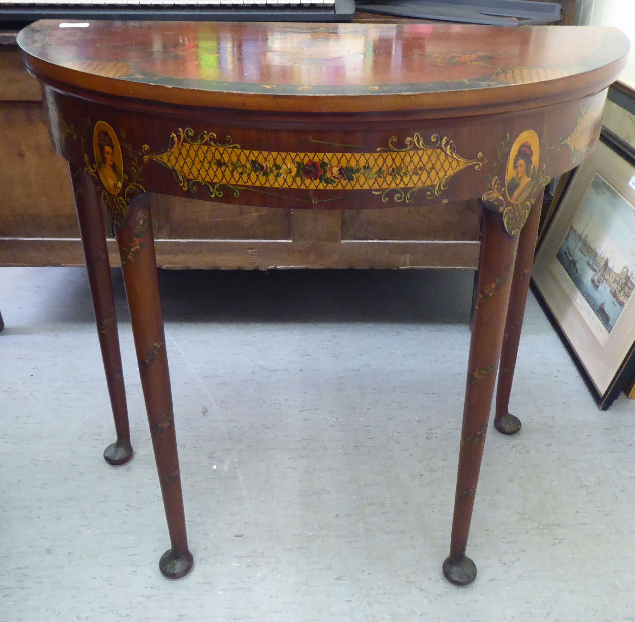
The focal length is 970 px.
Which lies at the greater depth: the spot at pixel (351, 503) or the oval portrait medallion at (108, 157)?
the spot at pixel (351, 503)
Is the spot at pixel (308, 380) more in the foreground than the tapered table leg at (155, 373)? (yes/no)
no
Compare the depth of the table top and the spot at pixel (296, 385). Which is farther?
the spot at pixel (296, 385)
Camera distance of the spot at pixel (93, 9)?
6.3 ft
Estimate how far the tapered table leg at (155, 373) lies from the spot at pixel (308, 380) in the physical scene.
2.4 ft
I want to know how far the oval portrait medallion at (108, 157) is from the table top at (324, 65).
1.0 ft
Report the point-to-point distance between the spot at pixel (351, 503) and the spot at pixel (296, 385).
1.4 ft
